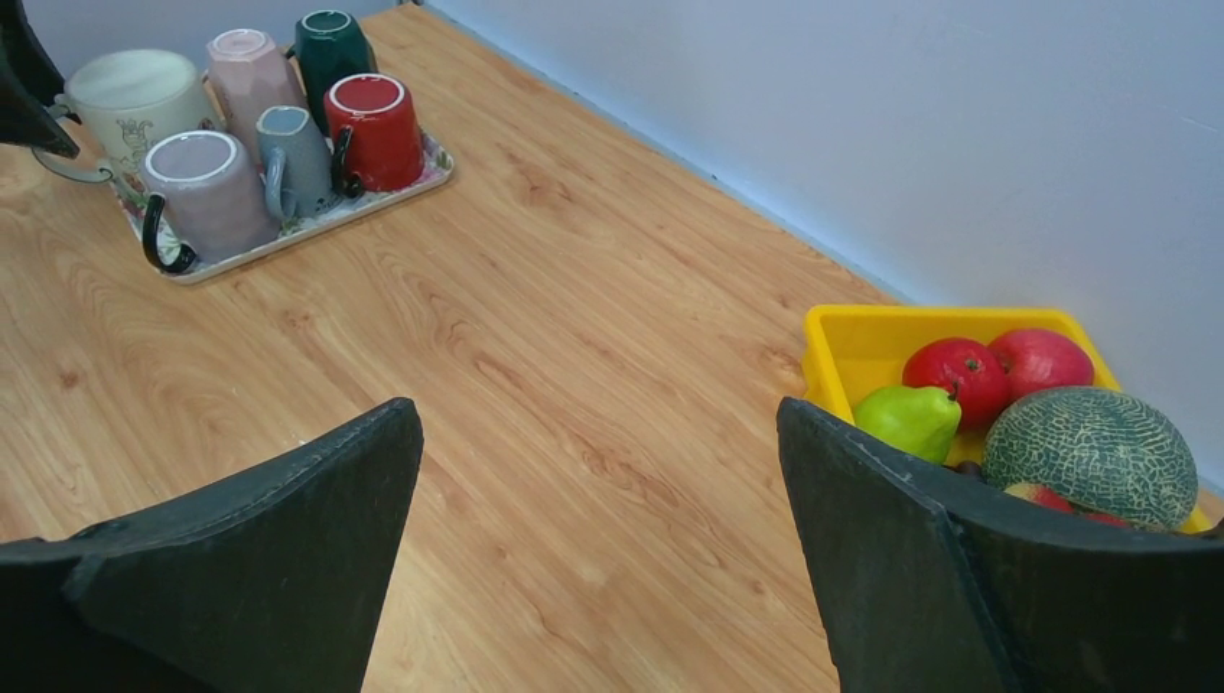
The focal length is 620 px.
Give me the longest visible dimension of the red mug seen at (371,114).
11.3cm
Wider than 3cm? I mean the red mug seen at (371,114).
Yes
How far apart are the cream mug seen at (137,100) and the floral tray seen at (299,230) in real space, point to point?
16.0cm
